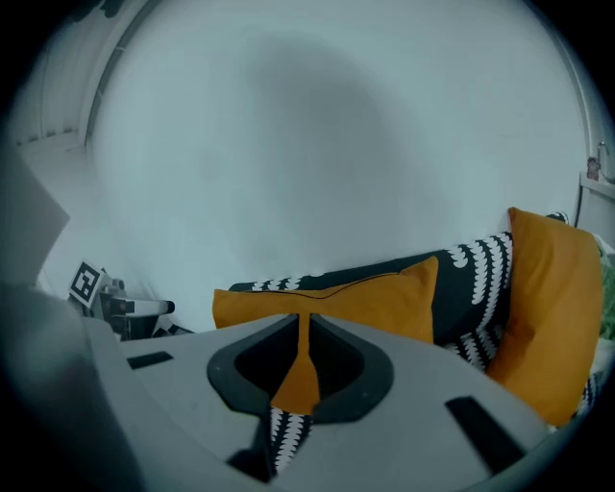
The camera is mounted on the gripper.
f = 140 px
Comparing the pillow at pixel (365,298) with the spot at pixel (207,248), the nearer to the camera is the pillow at pixel (365,298).
The straight-line distance between the spot at pixel (310,212) and the pillow at pixel (365,298) is 23cm.
The range from the camera to the spot at pixel (310,212) is 35cm.
The distance from the spot at pixel (313,153) to the spot at pixel (315,128) is 6cm.
The direct distance between the spot at pixel (380,284) and the spot at pixel (217,156) works out to 52cm.
